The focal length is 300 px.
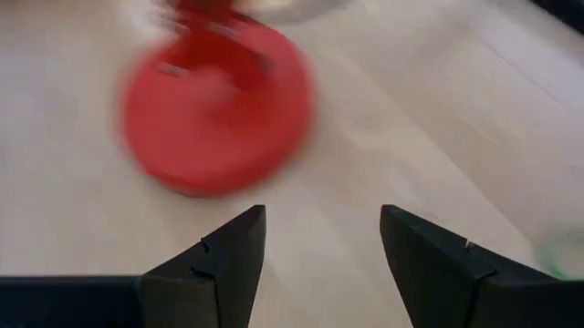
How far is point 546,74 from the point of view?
22.4 cm

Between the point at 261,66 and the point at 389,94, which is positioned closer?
the point at 261,66

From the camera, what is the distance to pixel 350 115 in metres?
0.224

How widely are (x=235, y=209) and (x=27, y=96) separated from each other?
0.222 m

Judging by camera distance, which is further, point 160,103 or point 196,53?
point 160,103

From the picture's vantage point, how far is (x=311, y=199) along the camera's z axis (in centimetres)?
20.1

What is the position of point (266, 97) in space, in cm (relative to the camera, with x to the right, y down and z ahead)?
(-1.8, -4.6, 20.3)

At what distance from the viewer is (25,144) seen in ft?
0.783

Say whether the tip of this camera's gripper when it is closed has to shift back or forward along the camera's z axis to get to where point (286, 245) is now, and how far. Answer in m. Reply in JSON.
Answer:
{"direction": "forward", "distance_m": 0.081}

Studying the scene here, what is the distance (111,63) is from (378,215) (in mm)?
263

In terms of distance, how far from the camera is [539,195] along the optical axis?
189 millimetres

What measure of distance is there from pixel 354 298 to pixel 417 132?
122 mm

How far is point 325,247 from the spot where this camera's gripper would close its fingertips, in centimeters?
8.6

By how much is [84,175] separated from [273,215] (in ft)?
0.489

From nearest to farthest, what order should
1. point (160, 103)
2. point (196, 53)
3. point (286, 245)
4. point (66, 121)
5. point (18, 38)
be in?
point (196, 53) < point (286, 245) < point (160, 103) < point (66, 121) < point (18, 38)

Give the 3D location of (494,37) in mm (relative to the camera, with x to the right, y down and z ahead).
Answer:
(165, -105, 242)

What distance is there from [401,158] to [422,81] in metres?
0.070

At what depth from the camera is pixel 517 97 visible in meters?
0.218

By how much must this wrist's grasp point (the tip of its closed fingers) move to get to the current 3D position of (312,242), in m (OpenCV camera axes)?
(0.002, 0.031, 0.080)

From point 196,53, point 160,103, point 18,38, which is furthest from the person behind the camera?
point 18,38

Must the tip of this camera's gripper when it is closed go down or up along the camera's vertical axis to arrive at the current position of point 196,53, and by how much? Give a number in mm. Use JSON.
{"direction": "up", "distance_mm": 82}

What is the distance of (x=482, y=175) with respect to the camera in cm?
19.7

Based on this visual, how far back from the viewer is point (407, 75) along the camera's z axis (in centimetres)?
23.5

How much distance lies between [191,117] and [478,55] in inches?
8.98

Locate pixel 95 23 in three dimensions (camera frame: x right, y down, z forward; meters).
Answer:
(-0.195, -0.141, 0.290)

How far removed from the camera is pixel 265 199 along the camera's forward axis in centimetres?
20.3

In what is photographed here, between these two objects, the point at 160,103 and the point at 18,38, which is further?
the point at 18,38
